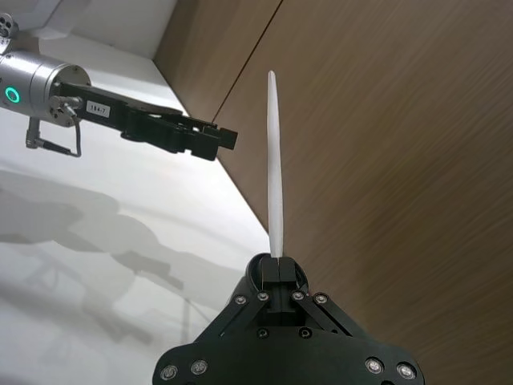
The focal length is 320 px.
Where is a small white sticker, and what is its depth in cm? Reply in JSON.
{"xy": [97, 108], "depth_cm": 26.3}
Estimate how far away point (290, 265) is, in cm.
15.8
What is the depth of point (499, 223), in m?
0.380
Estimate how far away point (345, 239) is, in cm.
52.4
